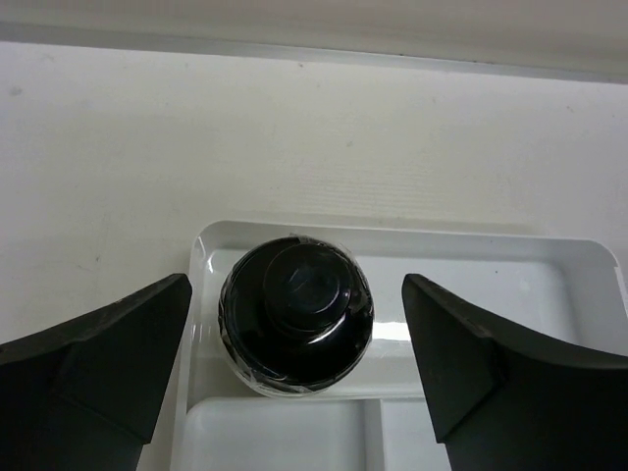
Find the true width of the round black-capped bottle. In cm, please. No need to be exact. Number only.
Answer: 6
